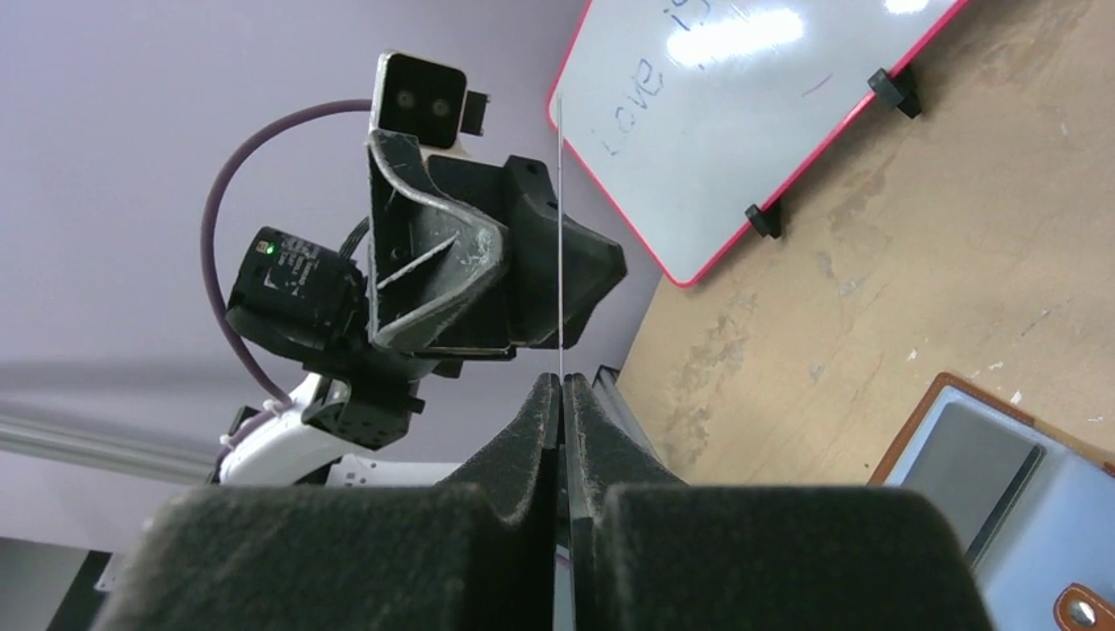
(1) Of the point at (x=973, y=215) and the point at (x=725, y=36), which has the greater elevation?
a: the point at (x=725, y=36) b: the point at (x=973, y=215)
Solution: a
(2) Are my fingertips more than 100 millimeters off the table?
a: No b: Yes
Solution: b
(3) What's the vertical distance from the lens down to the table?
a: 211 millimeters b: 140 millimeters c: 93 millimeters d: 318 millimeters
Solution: d
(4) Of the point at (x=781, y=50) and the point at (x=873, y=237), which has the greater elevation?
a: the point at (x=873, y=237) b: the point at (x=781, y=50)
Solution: b
